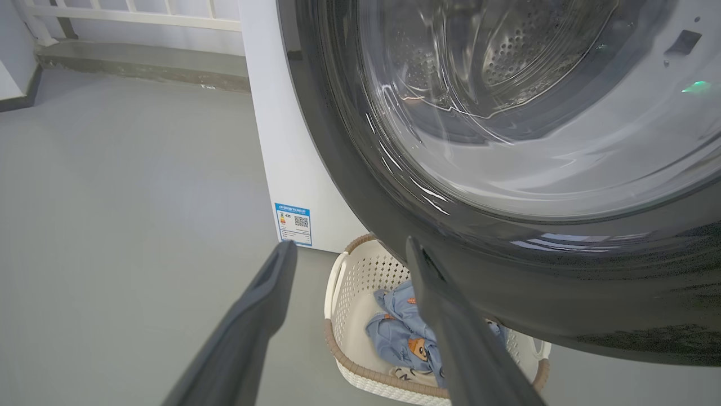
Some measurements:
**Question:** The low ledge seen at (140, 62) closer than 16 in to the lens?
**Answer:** no

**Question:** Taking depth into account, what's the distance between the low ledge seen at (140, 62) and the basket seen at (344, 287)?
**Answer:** Just about 46.9 in.

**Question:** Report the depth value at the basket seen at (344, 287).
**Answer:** Its depth is about 16.6 in.

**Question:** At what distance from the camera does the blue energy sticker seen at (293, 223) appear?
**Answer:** Roughly 20.3 in.

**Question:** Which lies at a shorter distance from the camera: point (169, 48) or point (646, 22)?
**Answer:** I'd say point (646, 22).

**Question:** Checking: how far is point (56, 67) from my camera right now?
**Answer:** It's 43.0 in away.

